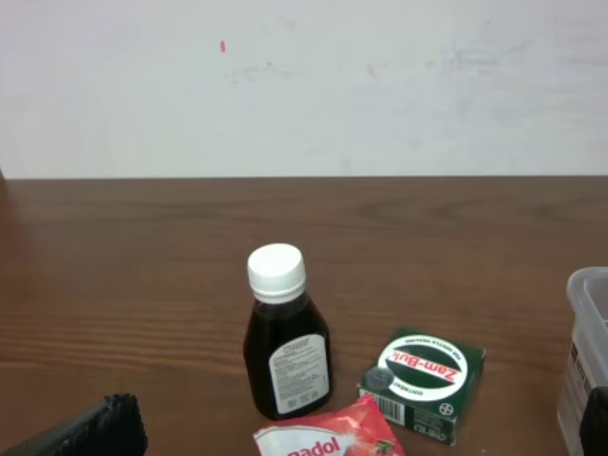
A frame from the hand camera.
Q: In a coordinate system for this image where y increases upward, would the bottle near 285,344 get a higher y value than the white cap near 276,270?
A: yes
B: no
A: B
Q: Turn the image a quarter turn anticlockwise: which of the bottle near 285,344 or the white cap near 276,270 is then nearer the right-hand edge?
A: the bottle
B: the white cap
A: A
